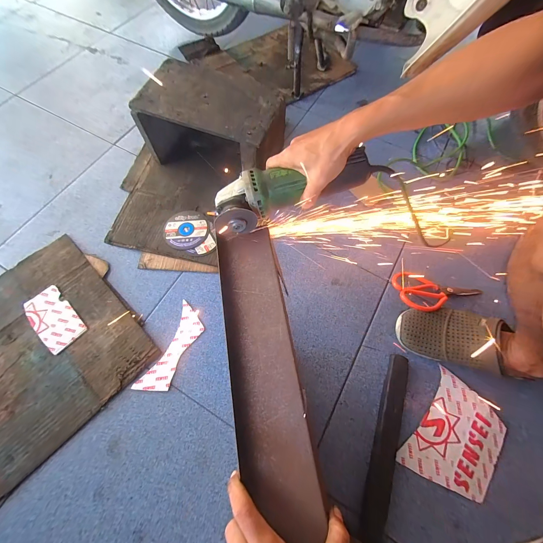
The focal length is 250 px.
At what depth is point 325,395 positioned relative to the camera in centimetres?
46.1

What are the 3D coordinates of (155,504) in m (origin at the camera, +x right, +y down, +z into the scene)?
(-0.184, 0.369, 0.396)

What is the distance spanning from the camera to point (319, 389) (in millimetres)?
464

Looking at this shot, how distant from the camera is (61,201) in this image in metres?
0.627

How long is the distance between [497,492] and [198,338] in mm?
576

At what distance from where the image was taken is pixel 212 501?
40.0 cm

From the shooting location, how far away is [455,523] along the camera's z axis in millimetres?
399

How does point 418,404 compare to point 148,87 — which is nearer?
point 418,404

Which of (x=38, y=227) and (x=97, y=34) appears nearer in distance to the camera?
(x=38, y=227)

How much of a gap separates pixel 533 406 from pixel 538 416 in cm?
1.7

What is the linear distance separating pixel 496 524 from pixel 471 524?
4.4 centimetres

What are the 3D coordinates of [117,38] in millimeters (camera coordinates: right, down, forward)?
(-563, -851, 912)

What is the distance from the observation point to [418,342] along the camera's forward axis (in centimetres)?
46.7

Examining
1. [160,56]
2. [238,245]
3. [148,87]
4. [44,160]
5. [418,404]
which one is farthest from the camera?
[160,56]

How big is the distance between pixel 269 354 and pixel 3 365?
0.519 m

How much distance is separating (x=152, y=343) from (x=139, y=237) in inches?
9.75

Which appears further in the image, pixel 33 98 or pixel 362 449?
pixel 33 98

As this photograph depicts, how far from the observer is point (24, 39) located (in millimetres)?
915

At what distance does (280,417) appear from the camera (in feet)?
0.991

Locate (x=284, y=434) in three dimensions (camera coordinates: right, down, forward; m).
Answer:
(0.015, 0.192, 0.295)

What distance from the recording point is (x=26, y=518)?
1.274 ft

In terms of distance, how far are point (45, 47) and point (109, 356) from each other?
114.8cm

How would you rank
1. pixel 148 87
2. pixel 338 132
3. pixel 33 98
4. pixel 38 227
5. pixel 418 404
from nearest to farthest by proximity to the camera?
pixel 338 132, pixel 418 404, pixel 148 87, pixel 38 227, pixel 33 98
